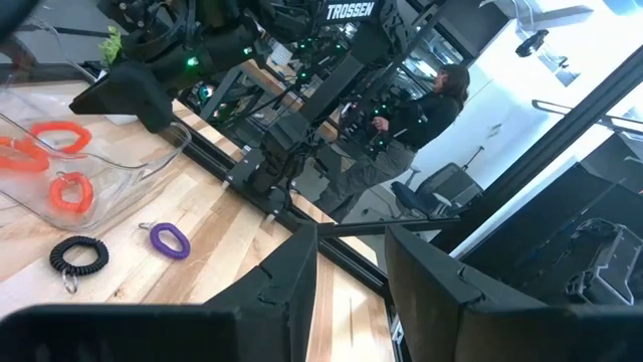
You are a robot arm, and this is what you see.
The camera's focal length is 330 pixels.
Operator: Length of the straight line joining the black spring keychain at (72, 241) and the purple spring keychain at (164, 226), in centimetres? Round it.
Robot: 11 cm
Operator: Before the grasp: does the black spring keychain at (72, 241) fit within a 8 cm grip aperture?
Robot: yes
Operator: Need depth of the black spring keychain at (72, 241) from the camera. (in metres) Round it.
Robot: 0.34 m
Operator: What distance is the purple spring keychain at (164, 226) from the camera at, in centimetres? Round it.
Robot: 44 cm
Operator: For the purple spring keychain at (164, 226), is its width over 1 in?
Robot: yes
